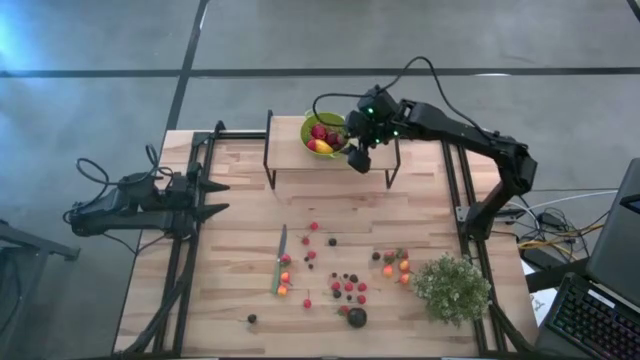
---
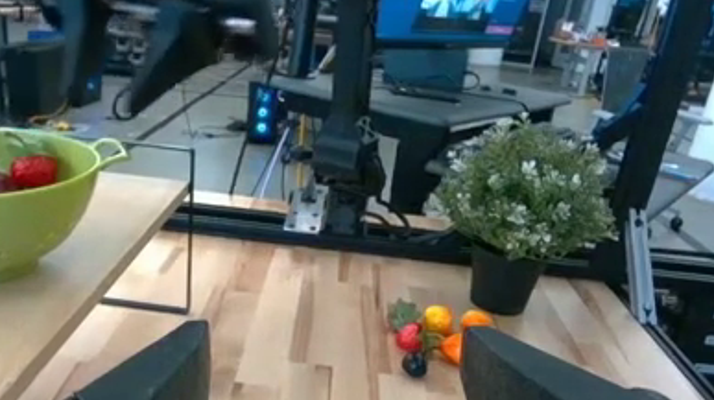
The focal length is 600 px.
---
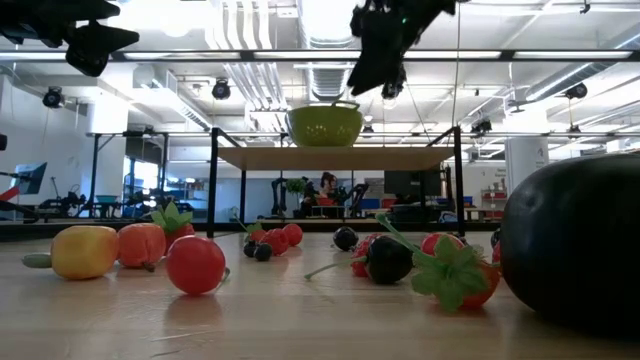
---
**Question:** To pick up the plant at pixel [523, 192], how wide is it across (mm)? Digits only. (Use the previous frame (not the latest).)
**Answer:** 185

